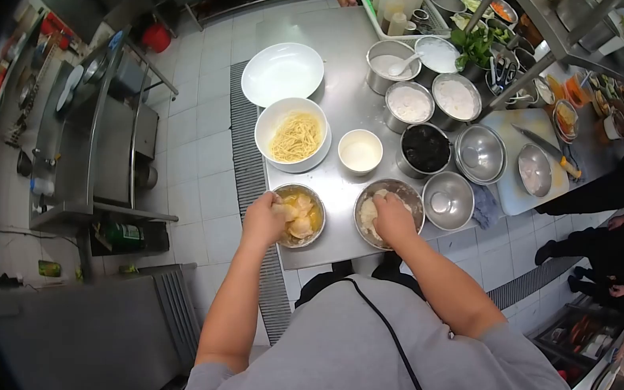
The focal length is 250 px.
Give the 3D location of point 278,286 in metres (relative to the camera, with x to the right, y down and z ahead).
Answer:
(-0.216, 0.567, 1.450)

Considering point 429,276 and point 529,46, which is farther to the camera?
point 529,46

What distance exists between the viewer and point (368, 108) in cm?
69.4

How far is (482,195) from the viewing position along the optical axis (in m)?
0.578

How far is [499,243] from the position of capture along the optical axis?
1.325 meters

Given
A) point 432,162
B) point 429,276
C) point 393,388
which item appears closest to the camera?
point 393,388

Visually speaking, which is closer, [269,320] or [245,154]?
[269,320]

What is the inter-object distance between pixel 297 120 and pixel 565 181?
39.36 inches

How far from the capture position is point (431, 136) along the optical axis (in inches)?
22.12

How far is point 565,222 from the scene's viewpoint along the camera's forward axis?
127.1cm

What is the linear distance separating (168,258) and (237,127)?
1.063m

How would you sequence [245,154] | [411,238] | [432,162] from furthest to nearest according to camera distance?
[245,154] → [432,162] → [411,238]

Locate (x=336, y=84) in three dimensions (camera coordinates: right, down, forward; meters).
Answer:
(0.072, -0.351, 0.718)

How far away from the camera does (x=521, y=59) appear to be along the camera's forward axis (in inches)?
21.44

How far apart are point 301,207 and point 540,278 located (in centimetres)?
211.5

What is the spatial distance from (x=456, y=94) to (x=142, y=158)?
1958 mm

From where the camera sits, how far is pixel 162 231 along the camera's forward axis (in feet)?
4.980

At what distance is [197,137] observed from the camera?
167.2 cm

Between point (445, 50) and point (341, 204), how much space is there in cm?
59.3

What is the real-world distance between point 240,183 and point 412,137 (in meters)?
1.245

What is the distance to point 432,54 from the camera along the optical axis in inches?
24.25

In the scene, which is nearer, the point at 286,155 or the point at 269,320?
the point at 286,155

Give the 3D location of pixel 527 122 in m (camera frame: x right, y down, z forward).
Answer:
(0.768, -0.267, 0.593)
